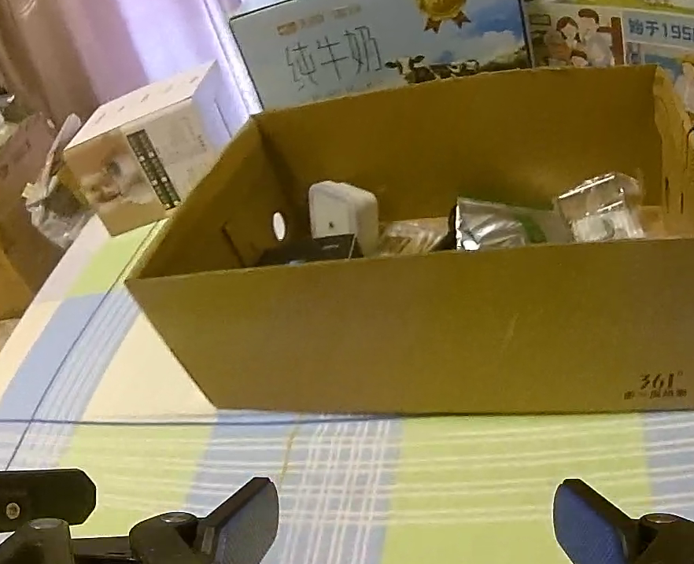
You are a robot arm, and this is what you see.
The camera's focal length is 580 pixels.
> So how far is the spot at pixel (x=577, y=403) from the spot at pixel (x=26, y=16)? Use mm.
1927 mm.
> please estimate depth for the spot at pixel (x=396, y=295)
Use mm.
288 mm.
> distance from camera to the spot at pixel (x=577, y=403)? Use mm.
312 mm.
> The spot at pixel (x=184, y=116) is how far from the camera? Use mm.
604 mm.
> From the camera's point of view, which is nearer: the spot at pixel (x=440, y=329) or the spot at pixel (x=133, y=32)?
The spot at pixel (x=440, y=329).
